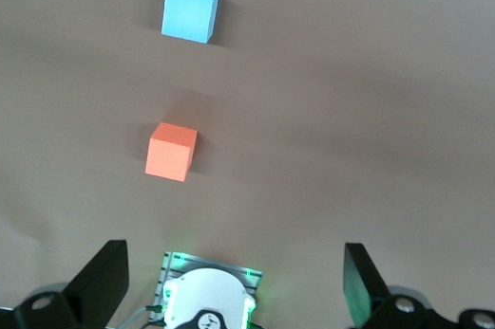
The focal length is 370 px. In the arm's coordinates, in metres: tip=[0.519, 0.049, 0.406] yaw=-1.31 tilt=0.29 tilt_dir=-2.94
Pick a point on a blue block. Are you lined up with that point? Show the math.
Blue block: at (189, 11)
Where the gripper would land: (257, 47)
Offset right in the image ≈ -0.083 m
Offset up in the image ≈ 0.061 m
Image right, in the arm's axes = (cos(yaw), sin(yaw)) = (cos(-1.31), sin(-1.31)) = (0.258, -0.966)
Image up, in the arm's axes = (-sin(yaw), cos(yaw)) = (0.966, 0.258)
Move = offset right × image right + offset up × image up = -0.083 × (0.258, -0.966) + 0.061 × (0.966, 0.258) = (0.038, 0.096) m
New position = tip + move = (0.519, 0.049) + (0.038, 0.096) = (0.557, 0.145) m
Distance to move = √(0.038² + 0.096²) = 0.103 m
Lined up (within 0.02 m)? 0.103 ≥ 0.02, so no
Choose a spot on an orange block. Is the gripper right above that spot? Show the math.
Orange block: at (172, 153)
Where the gripper would land: (257, 47)
Offset right in the image ≈ -0.129 m
Offset up in the image ≈ -0.145 m
Image right, in the arm's axes = (cos(yaw), sin(yaw)) = (cos(-1.31), sin(-1.31)) = (0.258, -0.966)
Image up, in the arm's axes = (-sin(yaw), cos(yaw)) = (0.966, 0.258)
Move = offset right × image right + offset up × image up = -0.129 × (0.258, -0.966) + (-0.145) × (0.966, 0.258) = (-0.173, 0.087) m
New position = tip + move = (0.519, 0.049) + (-0.173, 0.087) = (0.346, 0.136) m
Distance to move = √((-0.173)² + 0.087²) = 0.194 m
Lined up (within 0.02 m)? 0.194 ≥ 0.02, so no
